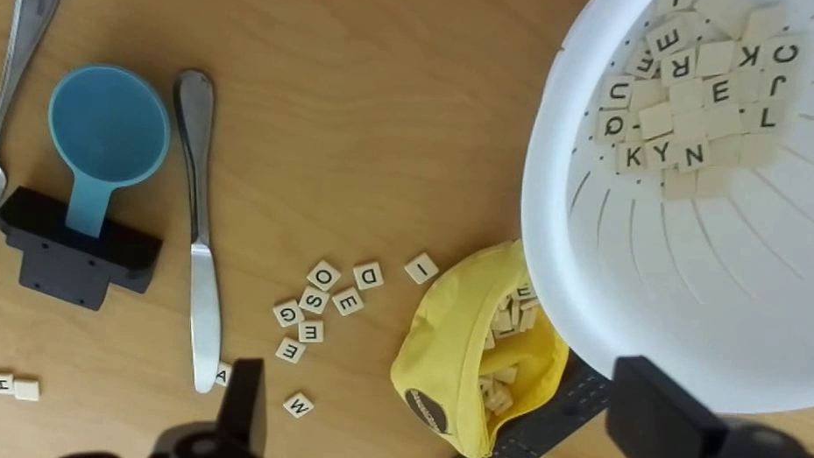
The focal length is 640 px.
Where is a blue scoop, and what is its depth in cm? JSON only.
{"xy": [108, 116], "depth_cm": 38.8}
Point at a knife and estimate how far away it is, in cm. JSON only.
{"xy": [194, 96], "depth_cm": 39.6}
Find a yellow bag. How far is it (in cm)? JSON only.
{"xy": [442, 361], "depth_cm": 45.7}
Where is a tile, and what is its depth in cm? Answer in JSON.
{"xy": [369, 273], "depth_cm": 46.5}
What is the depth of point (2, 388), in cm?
52.5
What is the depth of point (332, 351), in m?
0.505
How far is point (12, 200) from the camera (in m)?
0.418
